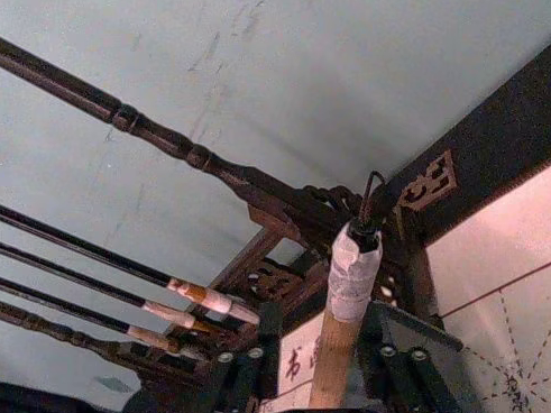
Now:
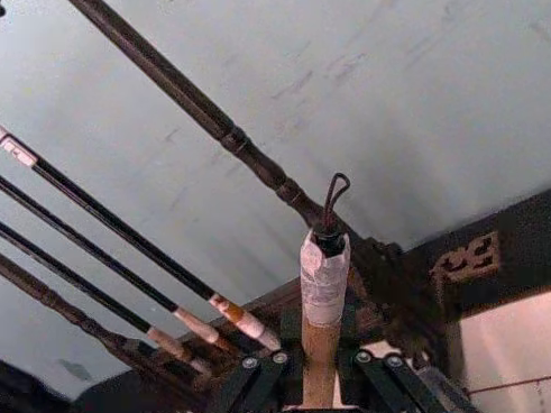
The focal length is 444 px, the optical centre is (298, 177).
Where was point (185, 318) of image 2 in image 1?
[155, 310]
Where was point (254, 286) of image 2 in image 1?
hidden
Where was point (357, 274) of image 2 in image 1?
[295, 227]
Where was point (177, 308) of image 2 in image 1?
[145, 302]
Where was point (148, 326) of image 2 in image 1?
[127, 326]
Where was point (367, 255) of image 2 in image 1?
[304, 205]
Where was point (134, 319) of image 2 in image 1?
[111, 323]
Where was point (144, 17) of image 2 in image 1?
[36, 20]
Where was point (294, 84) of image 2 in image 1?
[206, 51]
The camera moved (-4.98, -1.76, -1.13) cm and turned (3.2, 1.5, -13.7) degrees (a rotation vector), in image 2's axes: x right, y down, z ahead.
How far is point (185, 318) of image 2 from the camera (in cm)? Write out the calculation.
Match in image 1: (155, 310)
Lens distortion: small
Corrected for the turn = (155, 310) rotated by (-3.2, -1.5, 13.7) degrees = (108, 298)
Shift in x = 108 - 185 = -77 px
Pixels from centre = 108 - 298 = -190 px
Depth = (focal length × move right - pixels from centre × move ahead) / shift = (444 × (-4.98) - (-190) × (-1.13)) / (-77) = (-2211.12 - 214.7) / (-77) = -2425.82 / (-77) = 31.5 cm
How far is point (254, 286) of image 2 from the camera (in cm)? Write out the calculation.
Match in image 1: hidden, so can't triangulate
Depth by eye ≈ 50.6 cm
